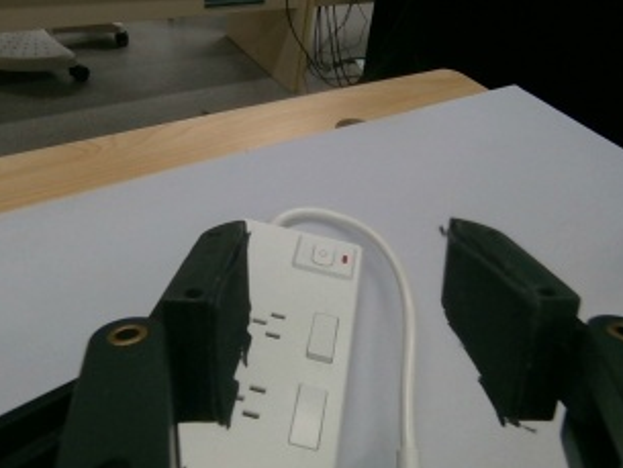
How far is the strip at 301,342 from where the picture was taken?
The strip at 301,342 sits about 0.238 m away.
I'd like the distance from the camera to pixel 403,129.
Pixel 403,129 sits about 0.458 m away.
From this vantage point, how far off is pixel 391,180?
It's about 0.393 m away.
what is distance between the strip at 301,342 and pixel 58,78
Just about 1.770 m.
distance camera pixel 489,215
It's roughly 0.379 m from the lens.
Can you tell if pixel 405,395 is closer to the camera than pixel 41,146? (Y/N)
Y
